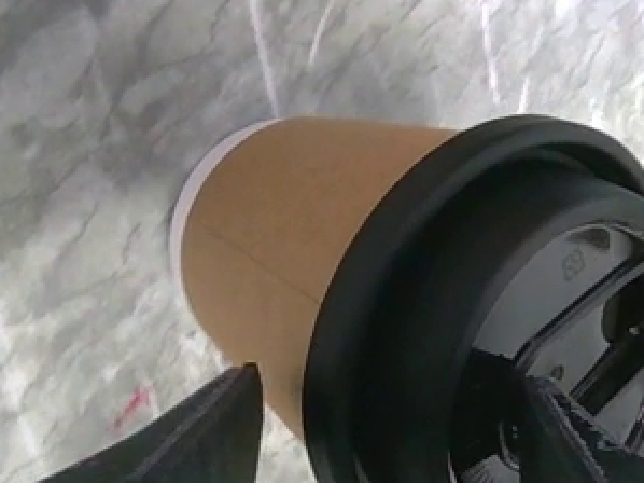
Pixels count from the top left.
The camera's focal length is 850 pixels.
**Question:** Depth estimate for the lid located at (479, 339), please. (Unit: inches) Reply in plain English.
**Answer:** That's 5.2 inches.

**Question:** Find the distance between the point at (642, 378) and the lid located at (479, 339). (Unit: inches) Reply in plain English.
**Answer:** roughly 1.8 inches

**Question:** Which of the point at (350, 214) and the point at (18, 456) is the camera farther from? Reply in plain English.
**Answer:** Farther: the point at (18, 456)

**Question:** How far is the point at (474, 352) from me, looking through this camera in inches? Reply in plain English.
**Answer:** Around 5.2 inches.

**Question:** Is the point at (642, 378) further away from the camera than the point at (257, 42)?
**Answer:** No

